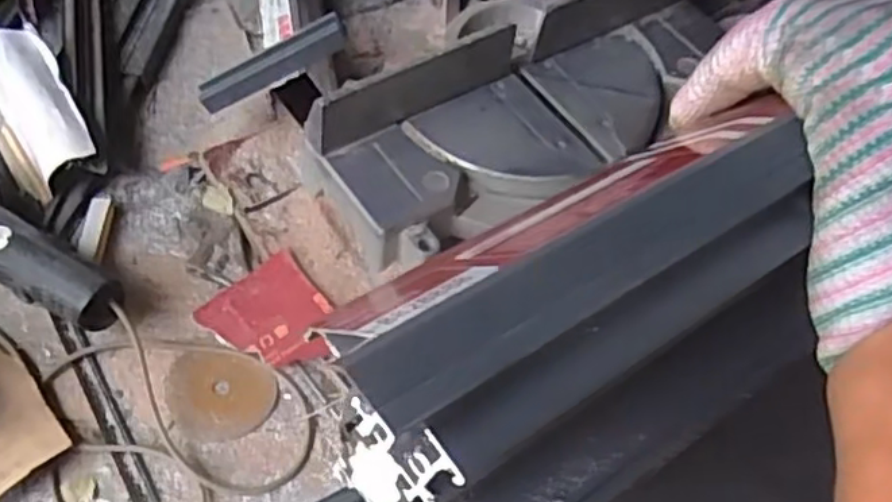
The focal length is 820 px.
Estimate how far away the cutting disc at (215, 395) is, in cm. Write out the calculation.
Edge pixels: (164, 395), (280, 395)
Physical size ≈ 10.9 cm
Apparent size = 280 - 164 = 116 px
Depth = focal length × physical size / apparent size = 820 × 10.9 / 116 = 77.1 cm
